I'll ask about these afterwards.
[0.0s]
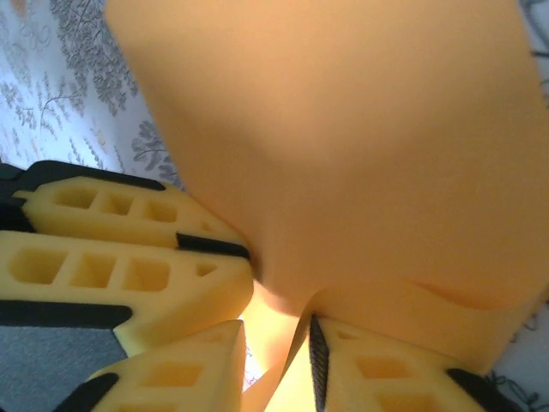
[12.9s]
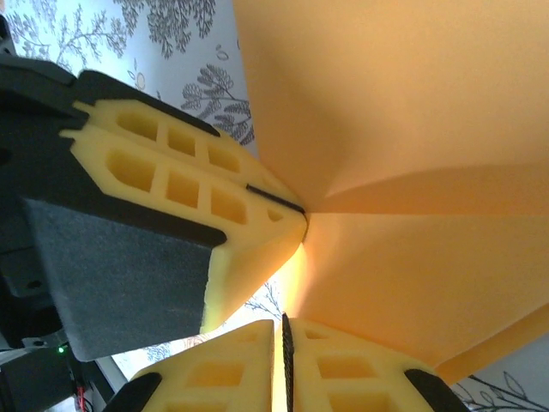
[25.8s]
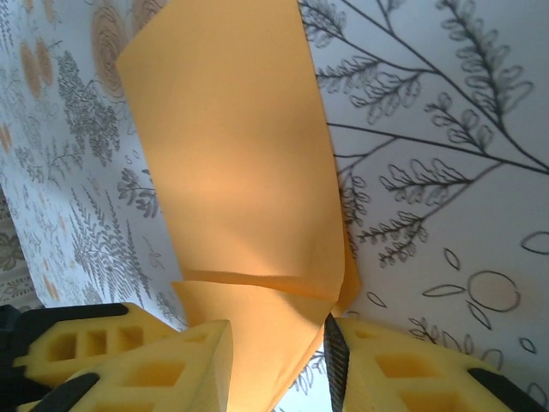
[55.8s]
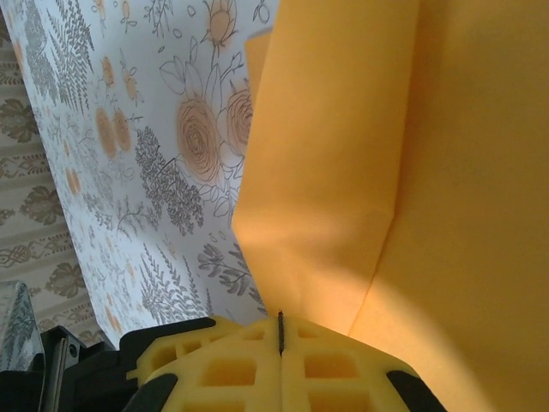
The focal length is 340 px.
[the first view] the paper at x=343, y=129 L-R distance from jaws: 1.2 centimetres to the right.
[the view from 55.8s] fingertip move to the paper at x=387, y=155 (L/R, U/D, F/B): 2.7 centimetres to the right, 4.7 centimetres up and 1.3 centimetres forward.
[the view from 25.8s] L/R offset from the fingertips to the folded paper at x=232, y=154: 1.6 centimetres to the left.
